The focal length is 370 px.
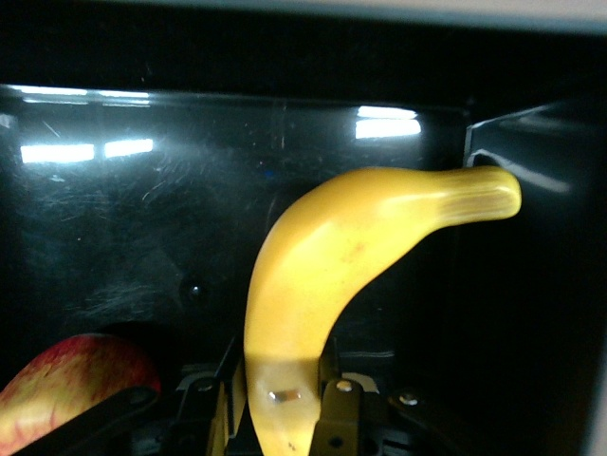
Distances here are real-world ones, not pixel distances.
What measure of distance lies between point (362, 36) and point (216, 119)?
0.347 feet

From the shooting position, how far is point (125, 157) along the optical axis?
7.68 inches

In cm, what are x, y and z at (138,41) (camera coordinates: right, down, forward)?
(-5.6, -6.3, 12.1)

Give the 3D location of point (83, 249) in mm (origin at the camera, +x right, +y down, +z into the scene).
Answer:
(-124, 10, 203)

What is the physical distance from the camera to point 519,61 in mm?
126

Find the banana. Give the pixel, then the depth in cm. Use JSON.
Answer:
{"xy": [332, 256], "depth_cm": 12.4}

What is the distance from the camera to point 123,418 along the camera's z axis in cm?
10.0

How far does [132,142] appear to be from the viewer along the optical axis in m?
0.194

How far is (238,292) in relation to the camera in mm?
214

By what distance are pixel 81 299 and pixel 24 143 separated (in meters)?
0.089

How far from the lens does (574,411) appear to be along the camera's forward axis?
0.139 m

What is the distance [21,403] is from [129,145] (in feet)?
0.418

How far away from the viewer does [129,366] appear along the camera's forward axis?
0.600ft

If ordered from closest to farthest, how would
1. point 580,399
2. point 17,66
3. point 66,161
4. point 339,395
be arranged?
1. point 339,395
2. point 580,399
3. point 17,66
4. point 66,161

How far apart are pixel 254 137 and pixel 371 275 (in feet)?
0.349

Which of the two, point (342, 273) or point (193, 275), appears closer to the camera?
point (342, 273)

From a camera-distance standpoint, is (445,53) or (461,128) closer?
(445,53)

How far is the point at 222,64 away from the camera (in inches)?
5.65
